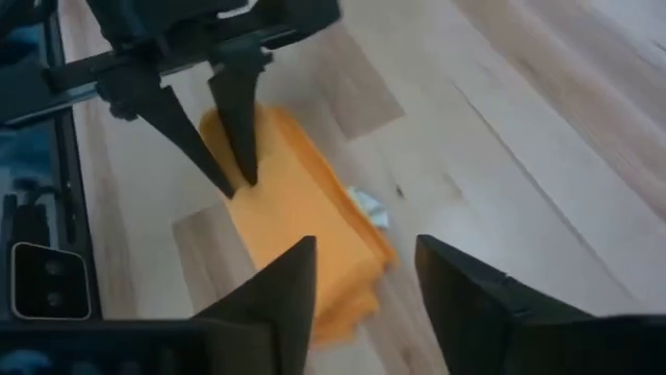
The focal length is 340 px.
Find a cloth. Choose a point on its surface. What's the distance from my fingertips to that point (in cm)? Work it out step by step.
Where the fingertips would meet: pixel (365, 246), depth: about 10.9 cm
Cloth: pixel (297, 204), depth: about 21.4 cm
Forward = object depth - fingertip depth = 21.4 - 10.9 = 10.5 cm
Right of the fingertips: about -3.3 cm
Down from the fingertips: about -0.8 cm
Distance = sqrt(forward^2 + right^2 + down^2) = sqrt(10.5^2 + (-3.3)^2 + (-0.8)^2) = 11.0 cm
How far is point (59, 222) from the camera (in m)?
0.227
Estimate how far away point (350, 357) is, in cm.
17.6
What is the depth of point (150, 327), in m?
0.034
